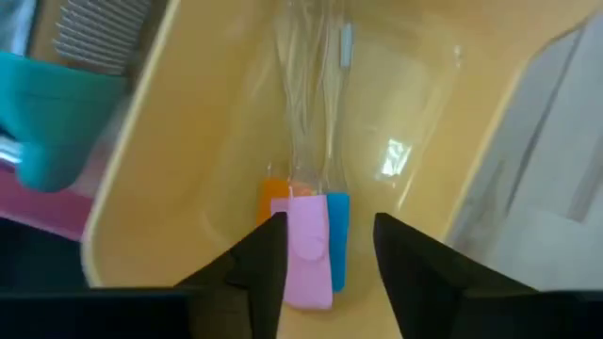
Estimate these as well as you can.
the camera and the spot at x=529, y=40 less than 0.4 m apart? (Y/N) Y.
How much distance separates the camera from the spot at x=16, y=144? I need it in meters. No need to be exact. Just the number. 0.14
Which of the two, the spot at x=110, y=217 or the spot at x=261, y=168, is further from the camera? spot at x=261, y=168
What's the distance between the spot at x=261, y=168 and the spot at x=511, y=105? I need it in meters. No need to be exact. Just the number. 0.15
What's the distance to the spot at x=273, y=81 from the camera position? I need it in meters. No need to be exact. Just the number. 0.18
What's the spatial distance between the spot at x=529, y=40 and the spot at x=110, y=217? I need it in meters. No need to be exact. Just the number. 0.24
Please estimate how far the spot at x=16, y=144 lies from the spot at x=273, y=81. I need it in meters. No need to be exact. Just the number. 0.13
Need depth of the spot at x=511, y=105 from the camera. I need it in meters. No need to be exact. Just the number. 0.18
